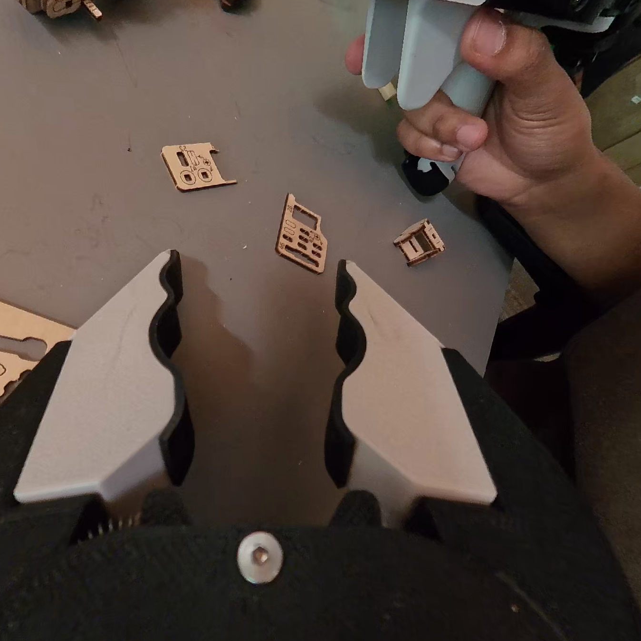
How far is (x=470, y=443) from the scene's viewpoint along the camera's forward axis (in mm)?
76

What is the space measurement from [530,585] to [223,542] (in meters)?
0.04

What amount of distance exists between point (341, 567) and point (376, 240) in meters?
0.20

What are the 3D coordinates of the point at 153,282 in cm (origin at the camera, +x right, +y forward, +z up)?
(-5.0, 10.7, 1.2)

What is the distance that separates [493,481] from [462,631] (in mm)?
26

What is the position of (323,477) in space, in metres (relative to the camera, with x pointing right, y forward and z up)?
(0.000, 0.168, -0.065)

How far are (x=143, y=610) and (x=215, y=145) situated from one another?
7.15 inches

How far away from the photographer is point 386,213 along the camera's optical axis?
9.84 inches

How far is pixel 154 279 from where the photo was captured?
0.11 meters

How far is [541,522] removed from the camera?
2.58 inches

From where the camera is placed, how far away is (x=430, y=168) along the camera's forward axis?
25.0 cm

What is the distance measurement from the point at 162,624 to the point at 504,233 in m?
0.34

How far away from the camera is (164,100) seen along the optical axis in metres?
0.17

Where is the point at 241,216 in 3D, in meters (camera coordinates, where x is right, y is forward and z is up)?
(-0.039, 0.176, 0.050)

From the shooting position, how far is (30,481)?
5.8 centimetres

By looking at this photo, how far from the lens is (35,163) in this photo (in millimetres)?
123

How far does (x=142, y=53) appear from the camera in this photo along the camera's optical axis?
0.16 meters
